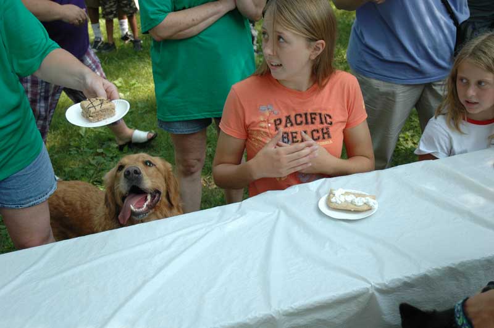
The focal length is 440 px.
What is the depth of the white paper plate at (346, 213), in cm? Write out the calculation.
Edges: (318, 202), (377, 208)
True span: about 22.5 cm
Span in pixels = sqrt((377 - 318)^2 + (208 - 202)^2) = 59 px
Depth = focal length * true span / span in pixels = 440 * 22.5 / 59 = 167.8 cm
